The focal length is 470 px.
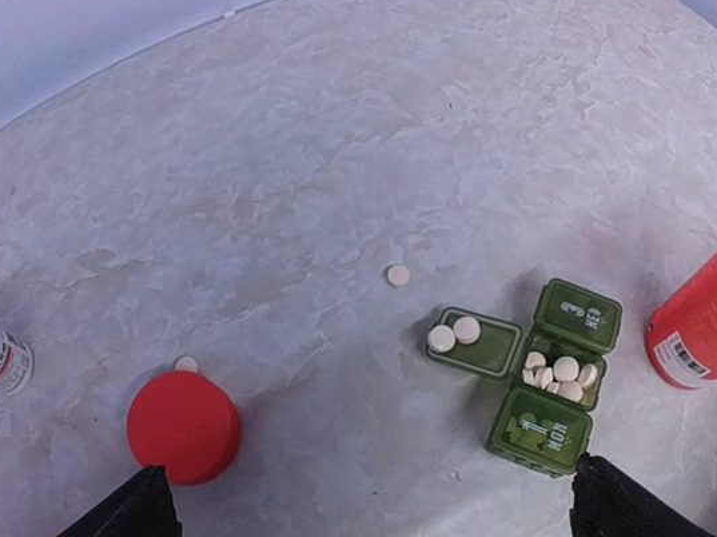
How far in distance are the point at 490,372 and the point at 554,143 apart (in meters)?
0.17

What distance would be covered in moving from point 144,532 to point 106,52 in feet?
1.41

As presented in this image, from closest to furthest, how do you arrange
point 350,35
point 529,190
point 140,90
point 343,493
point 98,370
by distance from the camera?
point 343,493
point 98,370
point 529,190
point 140,90
point 350,35

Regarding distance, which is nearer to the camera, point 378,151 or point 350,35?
point 378,151

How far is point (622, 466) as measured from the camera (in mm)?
189

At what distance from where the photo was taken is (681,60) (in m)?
0.35

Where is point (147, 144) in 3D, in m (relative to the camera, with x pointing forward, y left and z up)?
(0.300, 0.148, 0.086)

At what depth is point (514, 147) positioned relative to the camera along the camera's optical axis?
11.34 inches

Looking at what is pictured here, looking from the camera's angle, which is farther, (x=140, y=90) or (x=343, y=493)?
(x=140, y=90)

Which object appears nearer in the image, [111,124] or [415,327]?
[415,327]

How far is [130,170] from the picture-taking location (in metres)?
0.29

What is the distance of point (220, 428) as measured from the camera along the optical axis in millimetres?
189

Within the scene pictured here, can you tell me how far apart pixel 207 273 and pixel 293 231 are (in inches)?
2.07

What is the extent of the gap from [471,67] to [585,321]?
0.727 ft

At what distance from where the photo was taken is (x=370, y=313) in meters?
0.23

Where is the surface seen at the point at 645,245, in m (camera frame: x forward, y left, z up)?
(0.250, -0.174, 0.014)

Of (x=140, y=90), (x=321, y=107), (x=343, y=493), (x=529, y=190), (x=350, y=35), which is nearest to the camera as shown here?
(x=343, y=493)

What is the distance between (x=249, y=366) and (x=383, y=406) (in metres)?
0.07

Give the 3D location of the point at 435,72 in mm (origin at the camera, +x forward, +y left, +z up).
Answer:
(327, -57, 145)

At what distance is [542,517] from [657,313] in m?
0.12

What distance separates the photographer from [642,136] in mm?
296

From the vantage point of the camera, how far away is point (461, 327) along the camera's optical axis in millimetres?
213

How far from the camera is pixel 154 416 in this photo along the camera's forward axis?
0.19 m
